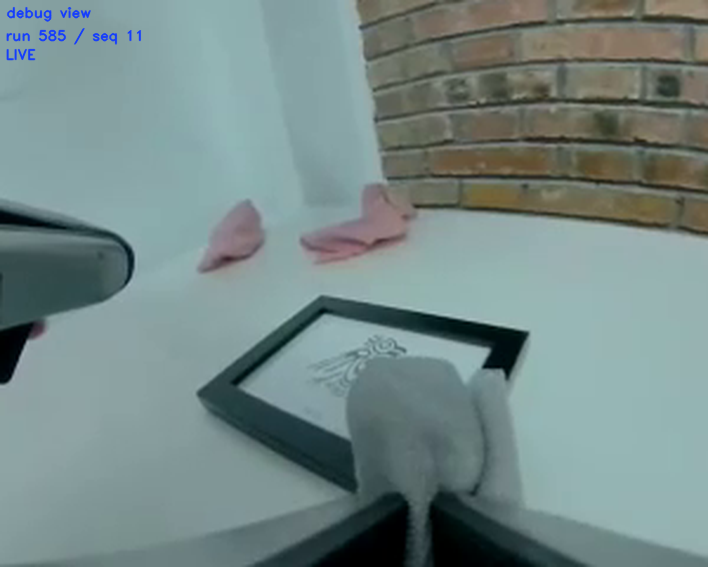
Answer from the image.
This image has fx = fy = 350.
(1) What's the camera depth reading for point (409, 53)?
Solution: 22.8 in.
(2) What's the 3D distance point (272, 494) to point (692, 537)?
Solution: 6.5 in.
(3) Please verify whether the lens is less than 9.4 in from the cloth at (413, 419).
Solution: Yes.
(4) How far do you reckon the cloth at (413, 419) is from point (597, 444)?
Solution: 3.2 in.
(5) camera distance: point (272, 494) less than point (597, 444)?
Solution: No.
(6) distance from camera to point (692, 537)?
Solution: 2.8 in.
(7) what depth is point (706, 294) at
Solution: 6.9 in.
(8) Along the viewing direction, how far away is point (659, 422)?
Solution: 4.5 in.
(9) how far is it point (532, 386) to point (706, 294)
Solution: 6.4 in.
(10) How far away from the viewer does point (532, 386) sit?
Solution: 6.1 in.
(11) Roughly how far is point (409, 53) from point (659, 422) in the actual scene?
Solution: 26.0 in.
